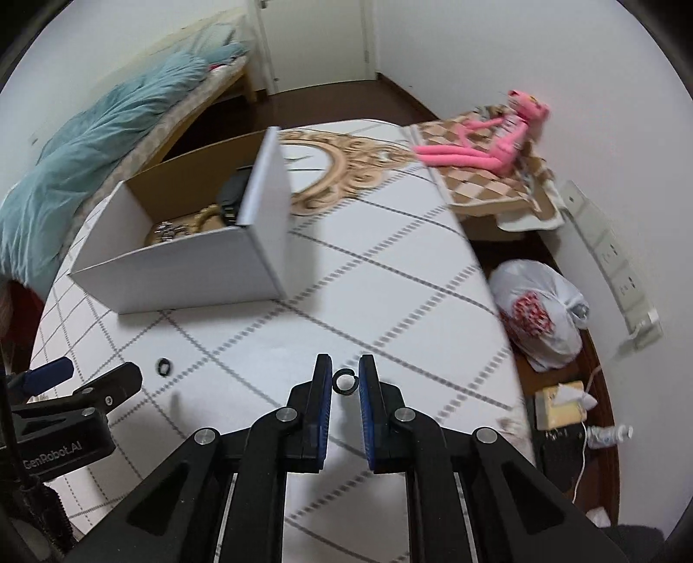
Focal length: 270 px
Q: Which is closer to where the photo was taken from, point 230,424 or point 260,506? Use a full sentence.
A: Comparing point 230,424 with point 260,506, the nearer to the camera is point 260,506.
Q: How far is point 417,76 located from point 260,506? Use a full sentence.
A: A string stretched from point 417,76 to point 260,506 would measure 1.73 metres.
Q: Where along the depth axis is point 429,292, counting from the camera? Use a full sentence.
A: From where the picture was taken, point 429,292 is about 0.17 metres away.
